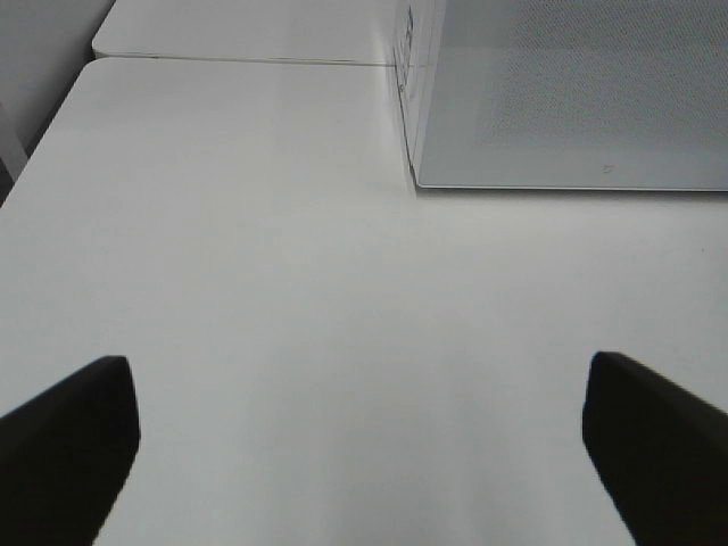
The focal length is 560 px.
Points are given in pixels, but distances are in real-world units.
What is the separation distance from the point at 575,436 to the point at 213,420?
0.238 m

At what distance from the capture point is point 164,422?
0.368 meters

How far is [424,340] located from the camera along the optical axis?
16.51 inches

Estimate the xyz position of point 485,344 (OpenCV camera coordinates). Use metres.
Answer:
(0.092, 0.071, 0.419)

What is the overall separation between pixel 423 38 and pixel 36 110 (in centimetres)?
42.2

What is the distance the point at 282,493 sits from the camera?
0.339 m

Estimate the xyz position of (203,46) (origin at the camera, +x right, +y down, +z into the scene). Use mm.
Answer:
(-198, -252, 706)

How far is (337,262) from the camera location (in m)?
0.470

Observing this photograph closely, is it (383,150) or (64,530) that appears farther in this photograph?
(383,150)

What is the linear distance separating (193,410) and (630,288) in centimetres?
34.9

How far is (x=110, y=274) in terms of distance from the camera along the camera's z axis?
45.2 cm

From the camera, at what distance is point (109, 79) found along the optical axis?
64.6 centimetres

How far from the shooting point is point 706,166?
1.677 ft

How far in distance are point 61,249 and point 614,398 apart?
0.467 metres

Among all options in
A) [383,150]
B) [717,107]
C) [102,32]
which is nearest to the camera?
[717,107]

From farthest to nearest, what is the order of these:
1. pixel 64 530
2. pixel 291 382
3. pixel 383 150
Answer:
pixel 383 150
pixel 291 382
pixel 64 530

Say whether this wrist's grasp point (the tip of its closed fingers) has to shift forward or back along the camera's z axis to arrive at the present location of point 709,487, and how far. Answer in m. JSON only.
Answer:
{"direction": "back", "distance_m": 0.037}

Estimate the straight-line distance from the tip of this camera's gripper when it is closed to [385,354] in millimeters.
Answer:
293

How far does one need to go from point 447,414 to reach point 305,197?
0.242 m

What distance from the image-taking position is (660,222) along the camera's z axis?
1.682ft

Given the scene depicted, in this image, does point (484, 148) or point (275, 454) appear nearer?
point (275, 454)

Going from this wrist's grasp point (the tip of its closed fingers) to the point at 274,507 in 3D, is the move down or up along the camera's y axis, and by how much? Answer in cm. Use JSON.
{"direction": "down", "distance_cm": 12.1}

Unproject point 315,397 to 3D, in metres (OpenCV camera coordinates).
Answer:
(-0.032, 0.102, 0.384)

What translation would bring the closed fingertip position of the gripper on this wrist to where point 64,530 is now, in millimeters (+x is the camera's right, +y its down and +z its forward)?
(-49, 15, -27)

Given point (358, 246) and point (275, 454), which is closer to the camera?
point (275, 454)

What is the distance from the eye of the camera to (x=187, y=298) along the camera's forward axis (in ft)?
1.438

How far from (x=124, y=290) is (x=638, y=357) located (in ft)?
1.285
